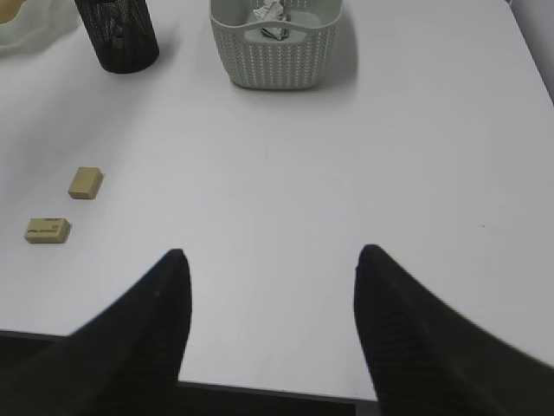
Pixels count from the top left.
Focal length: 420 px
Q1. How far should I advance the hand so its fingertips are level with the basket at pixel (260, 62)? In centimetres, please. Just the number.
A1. 38.9

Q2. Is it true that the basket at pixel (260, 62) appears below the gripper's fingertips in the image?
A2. no

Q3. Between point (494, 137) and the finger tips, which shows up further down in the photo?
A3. the finger tips

